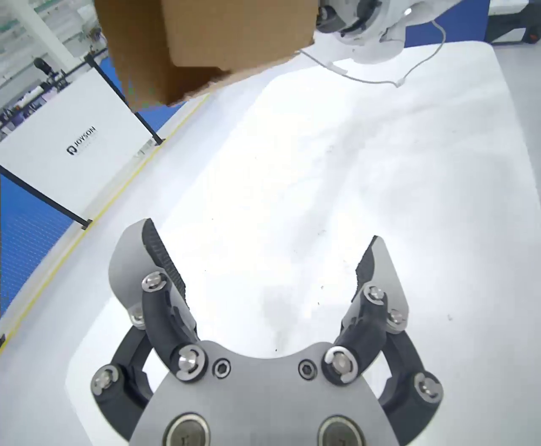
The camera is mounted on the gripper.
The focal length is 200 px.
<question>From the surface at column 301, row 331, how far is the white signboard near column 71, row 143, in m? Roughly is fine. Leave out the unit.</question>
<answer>2.82</answer>
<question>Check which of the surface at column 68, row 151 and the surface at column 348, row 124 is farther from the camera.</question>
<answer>surface at column 68, row 151</answer>
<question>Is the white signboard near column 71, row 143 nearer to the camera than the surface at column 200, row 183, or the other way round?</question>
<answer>surface at column 200, row 183</answer>
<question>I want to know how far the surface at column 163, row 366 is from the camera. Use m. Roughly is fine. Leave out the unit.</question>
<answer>0.27</answer>
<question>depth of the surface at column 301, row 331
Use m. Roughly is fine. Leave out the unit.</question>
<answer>0.23</answer>
